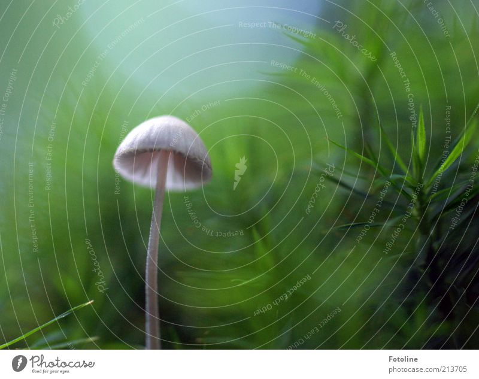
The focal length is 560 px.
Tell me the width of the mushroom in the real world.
0.4 inches.
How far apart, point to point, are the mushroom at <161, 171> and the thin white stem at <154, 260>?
0.4 inches.
